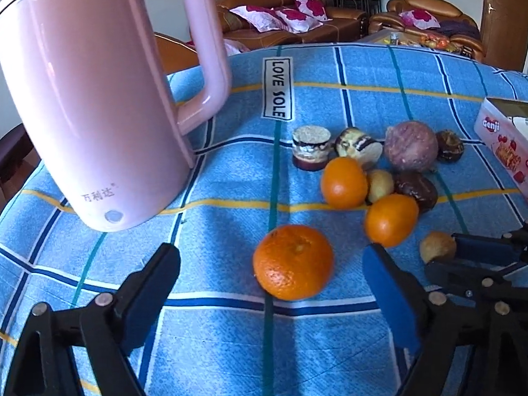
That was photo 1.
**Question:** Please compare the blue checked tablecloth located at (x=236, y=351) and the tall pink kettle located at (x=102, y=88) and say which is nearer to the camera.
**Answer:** blue checked tablecloth

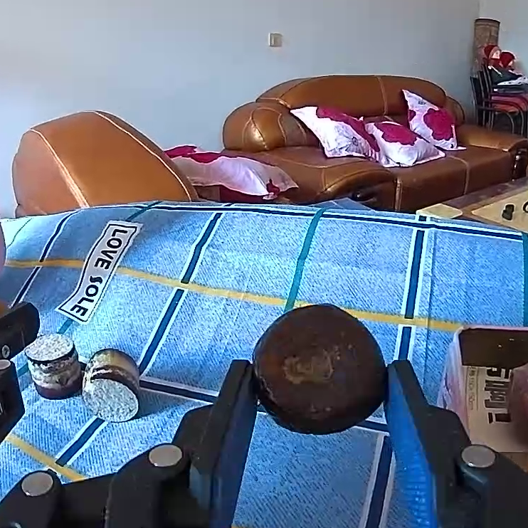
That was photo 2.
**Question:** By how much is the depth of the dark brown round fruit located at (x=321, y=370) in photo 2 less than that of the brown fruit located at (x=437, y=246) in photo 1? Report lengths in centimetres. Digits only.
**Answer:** 2

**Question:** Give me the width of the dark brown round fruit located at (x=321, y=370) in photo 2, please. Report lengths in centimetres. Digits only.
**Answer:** 3

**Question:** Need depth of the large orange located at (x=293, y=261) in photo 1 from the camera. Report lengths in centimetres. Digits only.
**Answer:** 13

